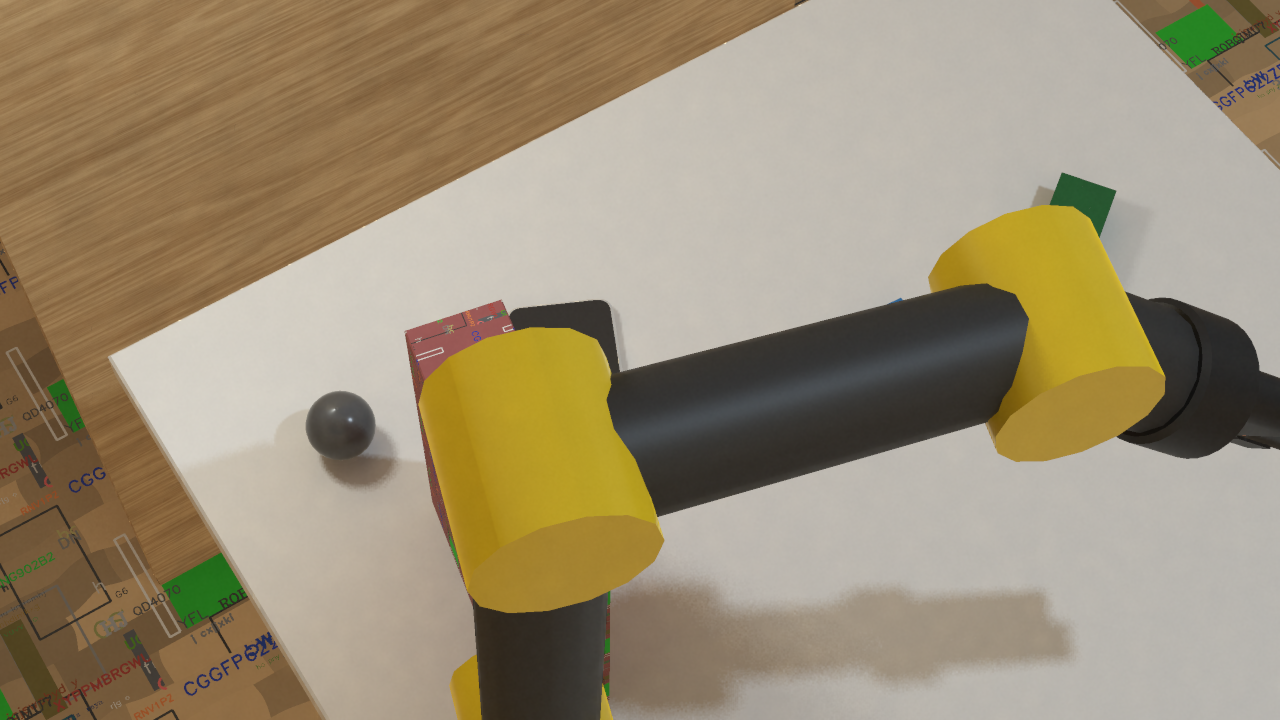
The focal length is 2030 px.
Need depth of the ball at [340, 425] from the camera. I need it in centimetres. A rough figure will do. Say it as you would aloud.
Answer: One hundred twenty-nine centimetres.
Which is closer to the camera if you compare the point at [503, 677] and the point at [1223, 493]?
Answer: The point at [503, 677].
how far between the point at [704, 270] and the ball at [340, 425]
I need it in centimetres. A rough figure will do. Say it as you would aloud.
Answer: Twenty-eight centimetres.
